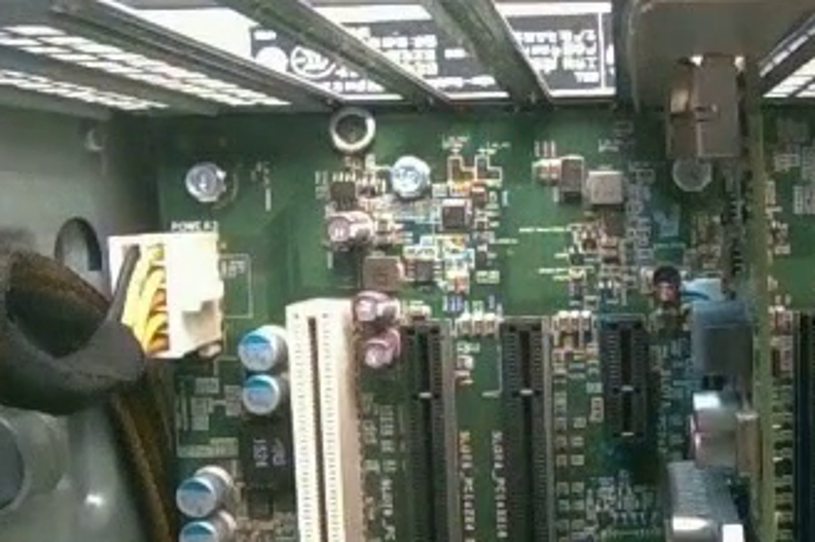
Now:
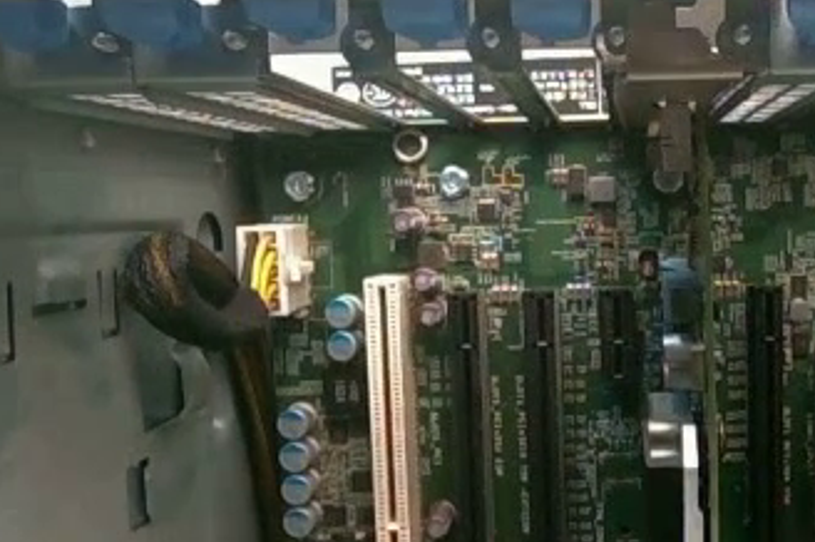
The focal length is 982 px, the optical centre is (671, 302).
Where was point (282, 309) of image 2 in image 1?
[173, 348]
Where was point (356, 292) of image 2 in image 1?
[280, 323]
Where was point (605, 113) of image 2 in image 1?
[609, 86]
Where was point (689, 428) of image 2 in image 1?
[733, 529]
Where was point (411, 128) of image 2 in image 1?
[354, 106]
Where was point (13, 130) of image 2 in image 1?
out of view
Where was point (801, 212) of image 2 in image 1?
out of view
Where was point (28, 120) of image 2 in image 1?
out of view
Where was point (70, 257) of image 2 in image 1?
out of view
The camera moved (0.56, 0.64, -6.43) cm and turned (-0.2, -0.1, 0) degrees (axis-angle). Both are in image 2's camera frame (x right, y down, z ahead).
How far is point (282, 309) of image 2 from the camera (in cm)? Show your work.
Match in image 1: (173, 348)
Lens distortion: small
Without the rotation = (173, 348) rotated by (0.2, 0.1, 0) degrees = (175, 345)
Parallax in x = 175 - 282 = -107 px
Pixels from centre = 175 - 671 = -496 px
Depth = (focal length * move right - pixels from centre * move ahead) / parallax = (982 * 0.56 - (-496) * (-6.43)) / (-107) = (549.92 - 3189.28) / (-107) = -2639.36 / (-107) = 24.7 cm
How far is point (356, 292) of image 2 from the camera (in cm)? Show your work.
Match in image 1: (280, 323)
Lens distortion: small
Without the rotation = (280, 323) rotated by (0.2, 0.1, 0) degrees = (282, 320)
Parallax in x = 282 - 356 = -74 px
Pixels from centre = 282 - 671 = -389 px
Depth = (focal length * move right - pixels from centre * move ahead) / parallax = (982 * 0.56 - (-389) * (-6.43)) / (-74) = (549.92 - 2501.27) / (-74) = -1951.35 / (-74) = 26.4 cm
